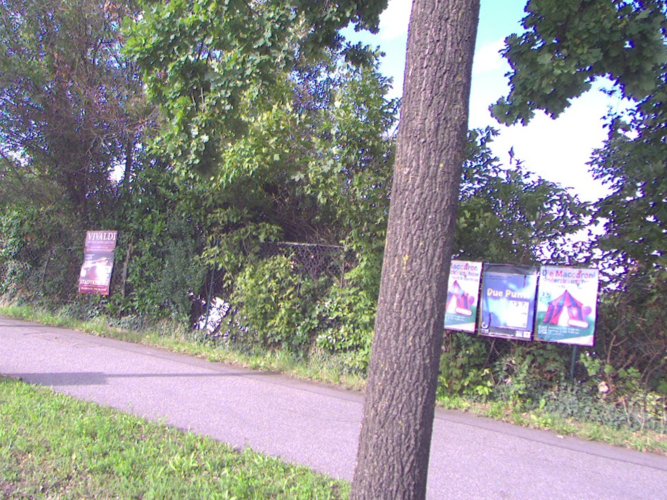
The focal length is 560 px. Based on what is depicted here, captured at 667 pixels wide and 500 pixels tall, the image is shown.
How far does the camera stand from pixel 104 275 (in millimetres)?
10005

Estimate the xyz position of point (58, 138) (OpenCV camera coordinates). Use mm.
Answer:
(-5549, -2178, 10783)

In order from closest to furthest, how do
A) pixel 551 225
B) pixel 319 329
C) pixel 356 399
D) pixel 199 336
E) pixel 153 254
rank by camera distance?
1. pixel 356 399
2. pixel 551 225
3. pixel 319 329
4. pixel 199 336
5. pixel 153 254

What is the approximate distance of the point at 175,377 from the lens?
6601 millimetres

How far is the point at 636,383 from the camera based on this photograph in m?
6.70

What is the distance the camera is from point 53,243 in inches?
414

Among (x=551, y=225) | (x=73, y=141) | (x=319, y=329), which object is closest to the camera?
(x=551, y=225)

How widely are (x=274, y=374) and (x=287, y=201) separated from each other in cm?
356

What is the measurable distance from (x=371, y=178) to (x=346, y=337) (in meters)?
2.17

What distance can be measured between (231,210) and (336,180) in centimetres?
235

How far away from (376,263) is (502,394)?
2243mm

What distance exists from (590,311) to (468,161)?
5193 millimetres

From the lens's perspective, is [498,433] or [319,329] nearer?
[498,433]

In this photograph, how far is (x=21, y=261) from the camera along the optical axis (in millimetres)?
11249

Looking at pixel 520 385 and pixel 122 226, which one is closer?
pixel 520 385

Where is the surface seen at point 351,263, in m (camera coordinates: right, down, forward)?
(0.27, 0.22, 9.39)

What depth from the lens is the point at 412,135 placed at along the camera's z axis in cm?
236

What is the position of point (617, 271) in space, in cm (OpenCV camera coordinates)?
(344, 28, 742)

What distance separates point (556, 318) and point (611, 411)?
114cm

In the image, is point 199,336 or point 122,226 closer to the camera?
point 199,336

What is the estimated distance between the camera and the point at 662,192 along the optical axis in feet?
23.6

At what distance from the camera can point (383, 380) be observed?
7.52 metres

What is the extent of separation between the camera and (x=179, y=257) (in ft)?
30.2
